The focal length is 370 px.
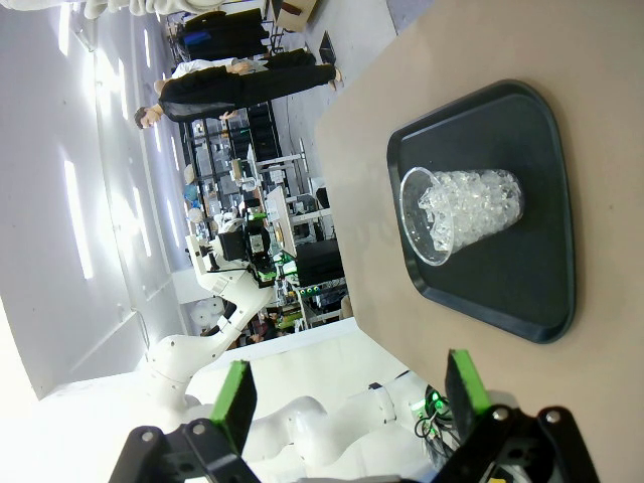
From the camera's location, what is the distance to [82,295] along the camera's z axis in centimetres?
296.1

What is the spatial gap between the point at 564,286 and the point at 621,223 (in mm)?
107

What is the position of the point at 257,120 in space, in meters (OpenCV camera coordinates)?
(-0.855, -2.005, 5.246)

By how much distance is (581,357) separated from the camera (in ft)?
0.994

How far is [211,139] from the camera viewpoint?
5180mm

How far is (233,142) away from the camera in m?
5.181

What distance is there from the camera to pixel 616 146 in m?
0.209

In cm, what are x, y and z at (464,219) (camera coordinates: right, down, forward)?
(13.1, -2.9, 30.1)

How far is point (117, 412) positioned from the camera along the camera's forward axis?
1.051 metres

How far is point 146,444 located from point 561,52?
1.232 ft

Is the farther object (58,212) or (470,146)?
(58,212)

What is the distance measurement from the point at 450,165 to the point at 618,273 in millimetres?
283

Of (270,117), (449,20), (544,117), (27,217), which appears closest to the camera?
(544,117)

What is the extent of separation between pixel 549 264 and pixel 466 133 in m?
0.194

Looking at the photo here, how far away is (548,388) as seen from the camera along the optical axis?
364mm

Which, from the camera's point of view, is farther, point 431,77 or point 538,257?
point 431,77

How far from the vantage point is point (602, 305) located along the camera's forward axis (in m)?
0.263

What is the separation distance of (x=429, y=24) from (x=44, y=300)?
3166mm

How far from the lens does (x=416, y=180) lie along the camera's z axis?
34.1cm

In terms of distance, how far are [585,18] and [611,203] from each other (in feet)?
0.508

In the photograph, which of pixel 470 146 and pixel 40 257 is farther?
pixel 40 257

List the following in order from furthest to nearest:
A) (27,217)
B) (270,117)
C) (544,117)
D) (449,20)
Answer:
(270,117) → (27,217) → (449,20) → (544,117)

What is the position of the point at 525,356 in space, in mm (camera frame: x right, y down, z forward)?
(275, 134, 409)
